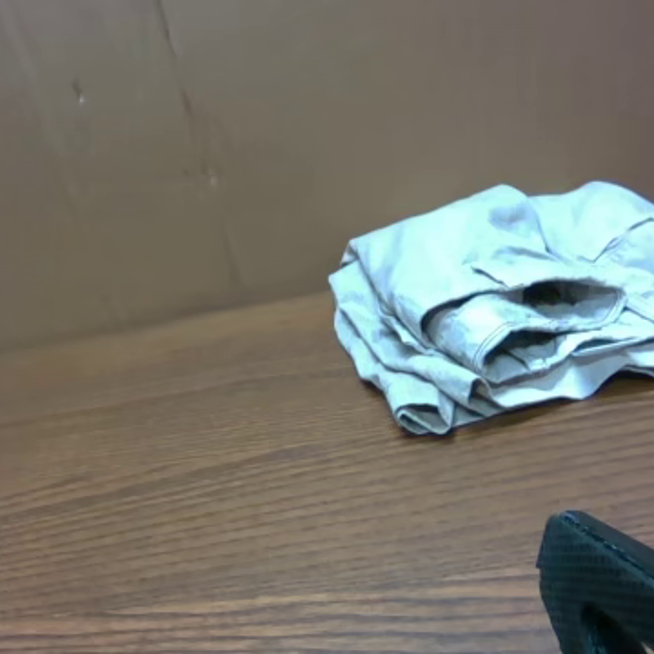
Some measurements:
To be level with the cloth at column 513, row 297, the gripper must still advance 31.4 centimetres.
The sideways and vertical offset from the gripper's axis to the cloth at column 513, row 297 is 17.3 centimetres to the right and 8.3 centimetres down.
